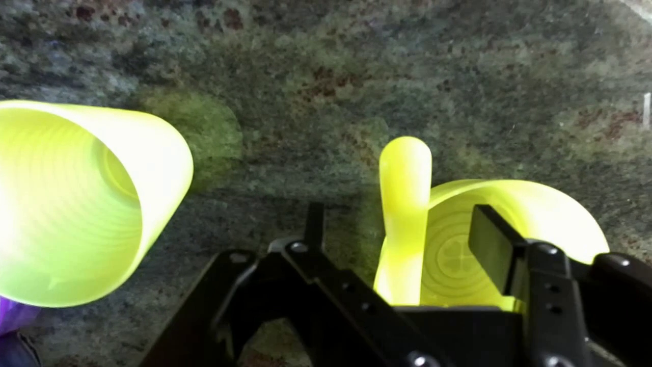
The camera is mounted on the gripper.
Say how far pixel (x=41, y=77) is from the yellow bowl at (x=555, y=217).
Answer:
It's about 27.1cm.
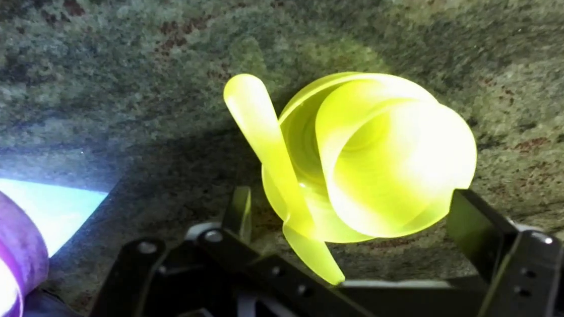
Say how far the yellow cup at (x=382, y=167) is from the yellow knife at (x=271, y=146).
Answer:
It's about 9.1cm.
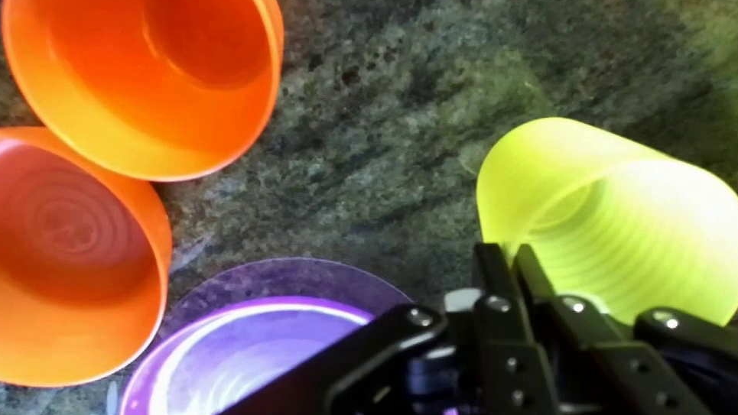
Say how far the pale-yellow cup at (x=647, y=229) is from pixel (x=206, y=134).
Answer:
It's about 16.3cm.
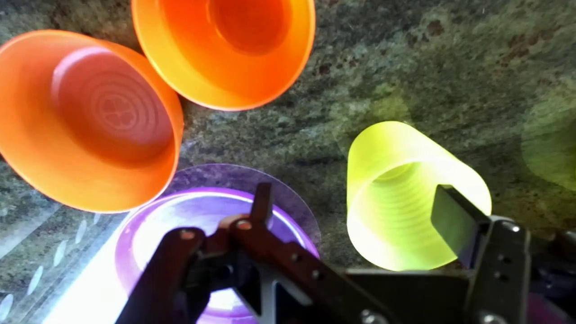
Say how far the yellow cup at (x=400, y=207) is from the purple plate at (x=193, y=214).
Answer:
It's about 17.1cm.
